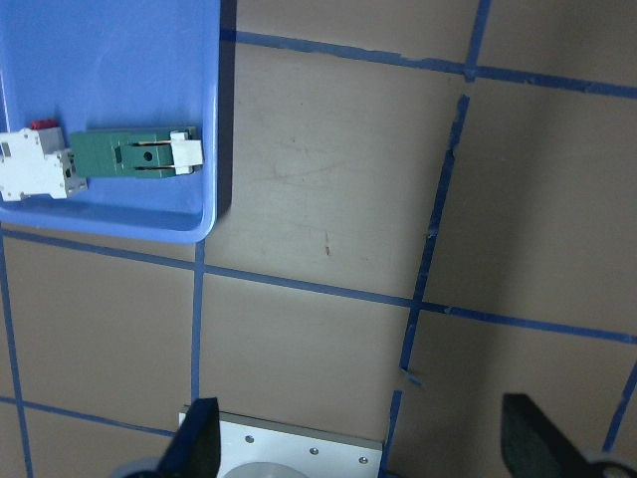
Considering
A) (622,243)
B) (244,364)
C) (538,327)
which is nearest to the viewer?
(622,243)

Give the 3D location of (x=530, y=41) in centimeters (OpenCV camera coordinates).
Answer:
(18.2, -17.4, 40.1)

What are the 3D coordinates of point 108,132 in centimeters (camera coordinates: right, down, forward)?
(-20.4, -10.4, 44.4)

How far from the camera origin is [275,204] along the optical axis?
18.86 inches

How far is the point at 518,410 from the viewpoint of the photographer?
13.3 centimetres

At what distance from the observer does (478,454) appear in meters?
0.548

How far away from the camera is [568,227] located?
0.448 m

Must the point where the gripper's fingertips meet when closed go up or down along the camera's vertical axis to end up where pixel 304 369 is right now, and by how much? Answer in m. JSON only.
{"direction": "down", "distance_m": 0.093}

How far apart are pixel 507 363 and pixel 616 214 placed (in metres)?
0.189

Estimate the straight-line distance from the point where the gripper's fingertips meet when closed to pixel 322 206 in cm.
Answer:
32.7

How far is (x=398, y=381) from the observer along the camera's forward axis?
529 mm

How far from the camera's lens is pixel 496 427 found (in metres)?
0.532

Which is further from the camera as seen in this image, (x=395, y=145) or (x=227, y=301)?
(x=227, y=301)

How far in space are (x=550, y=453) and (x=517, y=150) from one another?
1.212 ft

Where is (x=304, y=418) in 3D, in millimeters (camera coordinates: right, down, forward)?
(-21, 216, 562)

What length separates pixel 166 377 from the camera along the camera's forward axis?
56.9cm

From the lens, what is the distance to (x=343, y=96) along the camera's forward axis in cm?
43.6

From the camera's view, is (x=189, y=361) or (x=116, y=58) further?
(x=189, y=361)

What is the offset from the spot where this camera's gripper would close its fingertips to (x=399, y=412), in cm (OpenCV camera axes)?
(7.9, 14.4, 38.2)

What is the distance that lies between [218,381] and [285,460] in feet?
0.432

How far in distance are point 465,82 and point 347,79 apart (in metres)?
0.107

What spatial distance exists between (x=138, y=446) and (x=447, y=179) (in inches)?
20.40

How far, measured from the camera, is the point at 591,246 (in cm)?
45.1

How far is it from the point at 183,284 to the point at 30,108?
0.242m

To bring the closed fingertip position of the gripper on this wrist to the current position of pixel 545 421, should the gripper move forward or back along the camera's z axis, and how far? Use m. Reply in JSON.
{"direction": "back", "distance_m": 0.036}

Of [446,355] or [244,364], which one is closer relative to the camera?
[446,355]

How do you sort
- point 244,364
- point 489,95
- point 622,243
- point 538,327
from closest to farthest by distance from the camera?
point 489,95
point 622,243
point 538,327
point 244,364
